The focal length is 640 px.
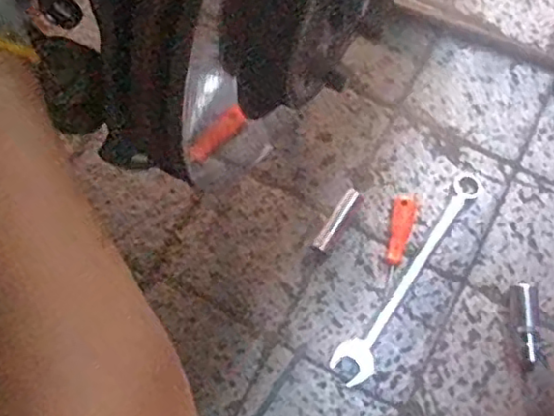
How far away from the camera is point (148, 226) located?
0.737 metres

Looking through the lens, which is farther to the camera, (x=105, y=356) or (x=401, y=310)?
(x=401, y=310)

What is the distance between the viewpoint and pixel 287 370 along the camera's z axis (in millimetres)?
684

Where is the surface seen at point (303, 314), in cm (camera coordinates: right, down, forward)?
(2.9, 11.6, 69.8)

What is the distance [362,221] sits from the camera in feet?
2.391

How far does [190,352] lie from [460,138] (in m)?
0.397

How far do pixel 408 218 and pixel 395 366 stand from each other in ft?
0.542

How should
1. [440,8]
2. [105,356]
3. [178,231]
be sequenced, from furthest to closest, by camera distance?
1. [440,8]
2. [178,231]
3. [105,356]

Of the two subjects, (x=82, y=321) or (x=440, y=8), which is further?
(x=440, y=8)

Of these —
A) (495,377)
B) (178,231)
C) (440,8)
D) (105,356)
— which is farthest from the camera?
(440,8)

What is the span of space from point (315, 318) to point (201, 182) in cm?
20.4

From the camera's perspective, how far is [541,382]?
2.190 ft

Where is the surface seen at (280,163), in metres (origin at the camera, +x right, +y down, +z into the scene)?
(0.005, -0.053, 0.752)

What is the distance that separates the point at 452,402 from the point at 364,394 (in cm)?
9.3

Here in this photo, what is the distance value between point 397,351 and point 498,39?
410 mm

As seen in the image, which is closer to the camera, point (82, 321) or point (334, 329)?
point (82, 321)

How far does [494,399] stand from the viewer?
66.2 cm

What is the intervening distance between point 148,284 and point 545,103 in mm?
517

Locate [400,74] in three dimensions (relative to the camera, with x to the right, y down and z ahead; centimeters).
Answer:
(15.4, -16.6, 78.5)

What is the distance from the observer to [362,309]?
69.7cm

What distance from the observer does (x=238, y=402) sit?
677 millimetres

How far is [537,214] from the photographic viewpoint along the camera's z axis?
721 millimetres

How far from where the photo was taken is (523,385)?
666mm
